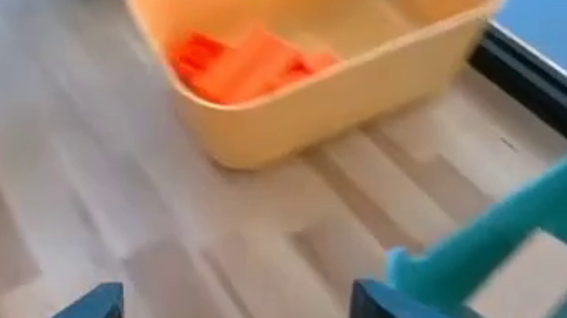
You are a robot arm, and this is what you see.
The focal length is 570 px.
the spot at pixel (x=254, y=39) depth value: 397 mm
Distance (the spot at pixel (x=340, y=268), the spot at pixel (x=16, y=11)): 351 mm
the spot at pixel (x=517, y=9) vs the spot at pixel (x=223, y=266) nearer: the spot at pixel (x=223, y=266)
the spot at pixel (x=16, y=11) or the spot at pixel (x=340, y=268) in front: the spot at pixel (x=340, y=268)
camera-to-spot at pixel (x=235, y=235) distance: 340 mm
distance from the spot at pixel (x=517, y=9) to the spot at pixel (x=235, y=235): 1615 mm
the spot at pixel (x=355, y=141) depth estimate: 383 mm
